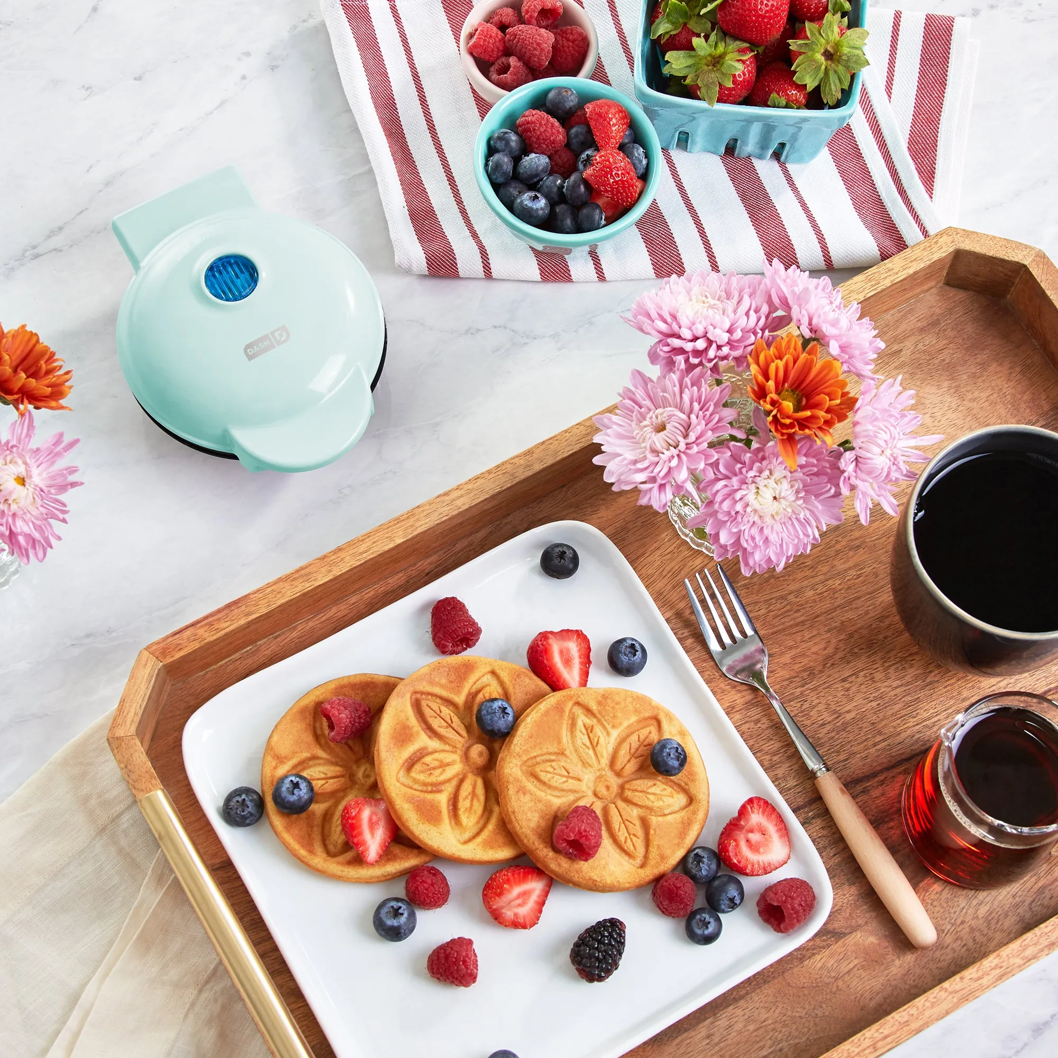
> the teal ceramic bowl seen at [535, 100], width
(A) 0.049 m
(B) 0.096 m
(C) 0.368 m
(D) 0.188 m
(B)
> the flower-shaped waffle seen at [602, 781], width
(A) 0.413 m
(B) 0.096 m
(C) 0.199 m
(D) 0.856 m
(B)
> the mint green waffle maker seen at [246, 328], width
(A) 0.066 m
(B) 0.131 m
(B)
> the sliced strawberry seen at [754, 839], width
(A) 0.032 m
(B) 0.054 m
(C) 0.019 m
(A)
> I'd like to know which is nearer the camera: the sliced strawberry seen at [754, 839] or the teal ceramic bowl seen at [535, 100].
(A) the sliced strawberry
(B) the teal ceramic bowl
(A)
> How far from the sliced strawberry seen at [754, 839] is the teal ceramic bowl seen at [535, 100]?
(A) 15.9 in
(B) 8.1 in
(A)
